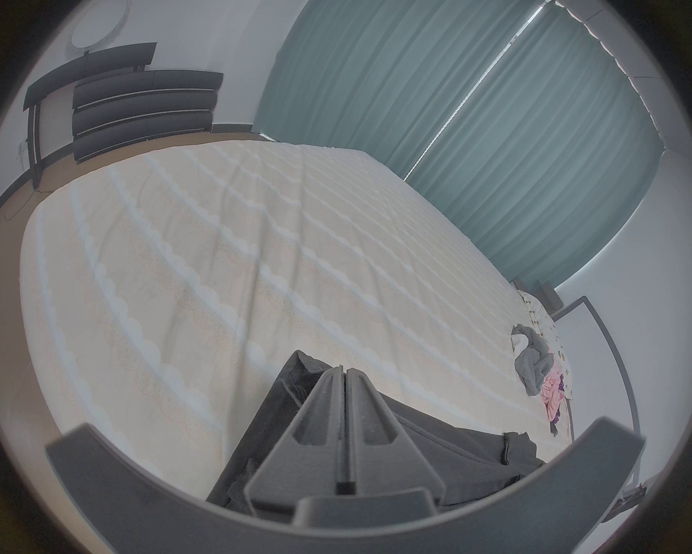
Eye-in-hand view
Question: From the camera, how far is the point at [220, 345]? In inches, please.
Answer: 5.7 inches

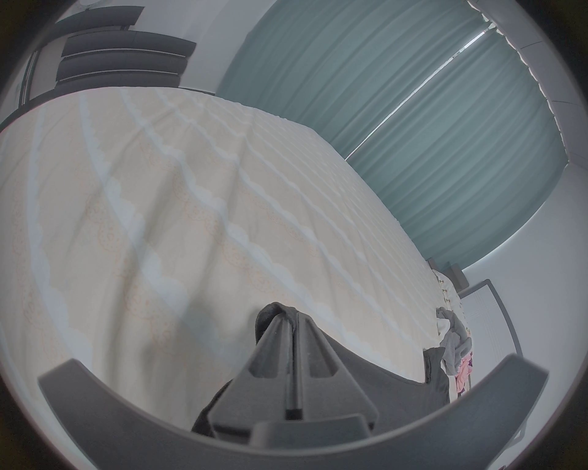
Question: From the camera, how far is the point at [193, 221]? In inches, please.
Answer: 4.7 inches

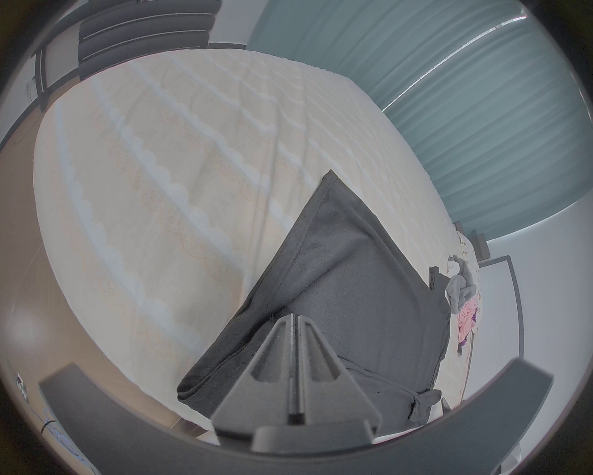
Question: From the camera, how far is the point at [349, 269]? In inches, please.
Answer: 8.0 inches

